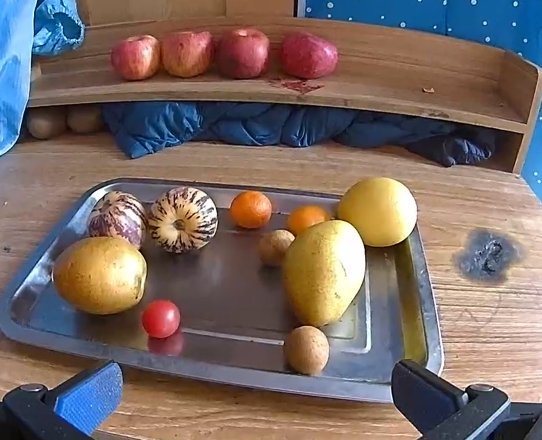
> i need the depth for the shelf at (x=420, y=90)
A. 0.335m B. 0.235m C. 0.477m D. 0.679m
C
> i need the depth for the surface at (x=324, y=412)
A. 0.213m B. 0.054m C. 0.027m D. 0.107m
A
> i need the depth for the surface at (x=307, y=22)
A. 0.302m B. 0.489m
B
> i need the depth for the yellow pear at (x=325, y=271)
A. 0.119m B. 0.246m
B
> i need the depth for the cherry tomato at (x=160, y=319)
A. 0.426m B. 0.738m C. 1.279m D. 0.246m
D
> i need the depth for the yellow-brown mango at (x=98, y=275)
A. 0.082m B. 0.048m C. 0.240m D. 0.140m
C
